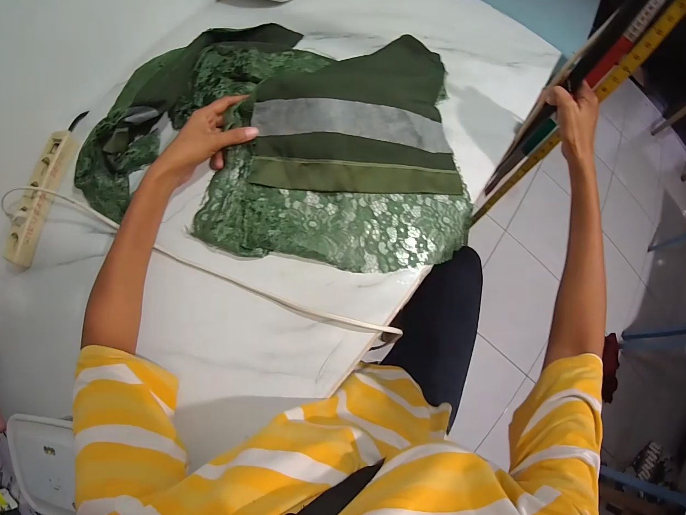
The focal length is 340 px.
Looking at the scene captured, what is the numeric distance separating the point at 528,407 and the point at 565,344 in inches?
3.30

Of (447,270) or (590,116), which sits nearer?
(590,116)

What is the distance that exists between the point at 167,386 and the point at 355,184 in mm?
321

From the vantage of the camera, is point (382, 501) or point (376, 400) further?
point (376, 400)

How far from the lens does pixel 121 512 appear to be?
0.135m

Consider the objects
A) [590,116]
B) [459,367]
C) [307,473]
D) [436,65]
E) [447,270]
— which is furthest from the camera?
[447,270]

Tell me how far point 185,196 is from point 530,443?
48.0cm

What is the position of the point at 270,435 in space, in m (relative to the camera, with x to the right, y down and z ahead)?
(-0.059, 0.147, 0.246)

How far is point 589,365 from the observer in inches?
10.70

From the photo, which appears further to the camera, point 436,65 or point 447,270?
point 447,270

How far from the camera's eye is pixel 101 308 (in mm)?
296

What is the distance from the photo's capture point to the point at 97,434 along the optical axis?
7.81 inches

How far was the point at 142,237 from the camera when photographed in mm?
325

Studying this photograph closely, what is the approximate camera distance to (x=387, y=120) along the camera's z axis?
0.379 metres

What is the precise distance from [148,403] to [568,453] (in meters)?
0.380

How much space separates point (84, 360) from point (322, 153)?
35.1 centimetres

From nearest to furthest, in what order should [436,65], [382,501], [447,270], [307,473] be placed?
[382,501]
[307,473]
[436,65]
[447,270]

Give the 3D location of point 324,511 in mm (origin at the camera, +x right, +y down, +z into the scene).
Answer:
(-11, 178, 187)

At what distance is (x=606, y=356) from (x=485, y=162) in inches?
46.65

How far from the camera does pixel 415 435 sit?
1.199ft

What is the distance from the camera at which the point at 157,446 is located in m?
0.228

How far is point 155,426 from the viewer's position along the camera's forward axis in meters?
0.244

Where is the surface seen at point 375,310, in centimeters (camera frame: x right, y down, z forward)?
(3.6, 5.7, 36.3)
